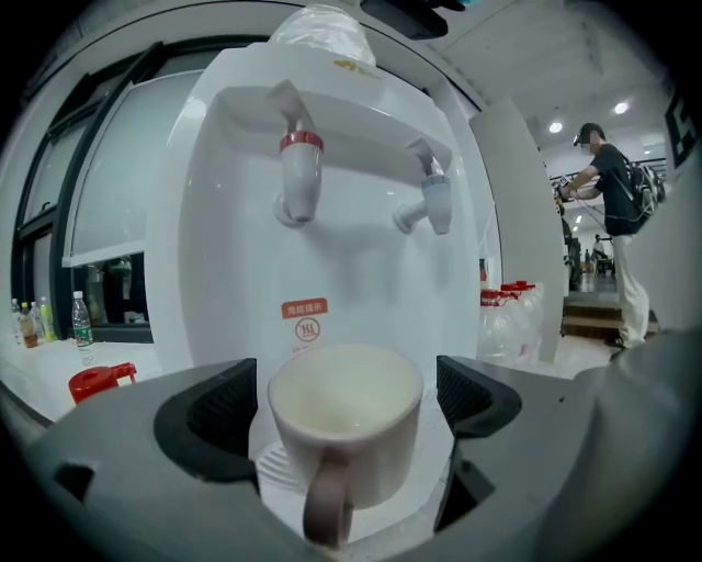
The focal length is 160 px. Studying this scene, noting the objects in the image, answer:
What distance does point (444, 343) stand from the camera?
0.566 feet

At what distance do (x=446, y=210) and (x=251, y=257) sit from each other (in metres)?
0.141

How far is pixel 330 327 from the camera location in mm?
120

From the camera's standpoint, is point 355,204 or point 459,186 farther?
point 459,186

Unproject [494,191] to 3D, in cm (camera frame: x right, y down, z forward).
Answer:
(97.8, -61.6, 84.8)

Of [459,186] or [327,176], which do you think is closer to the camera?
[327,176]

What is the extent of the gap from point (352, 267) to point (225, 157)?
124 millimetres

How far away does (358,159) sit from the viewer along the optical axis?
125 mm

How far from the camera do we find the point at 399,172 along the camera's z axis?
14.4 centimetres

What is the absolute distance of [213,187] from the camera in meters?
0.082

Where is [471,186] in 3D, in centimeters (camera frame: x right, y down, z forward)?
(89.3, -71.2, 98.4)

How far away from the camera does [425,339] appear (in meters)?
0.160

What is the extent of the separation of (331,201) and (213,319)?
0.117 meters

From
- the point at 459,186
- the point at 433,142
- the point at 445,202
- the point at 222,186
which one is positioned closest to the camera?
the point at 222,186

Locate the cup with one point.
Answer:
[349,439]

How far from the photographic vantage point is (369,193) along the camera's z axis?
0.132 meters

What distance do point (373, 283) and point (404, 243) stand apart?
51 mm

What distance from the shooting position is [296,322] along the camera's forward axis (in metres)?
0.109
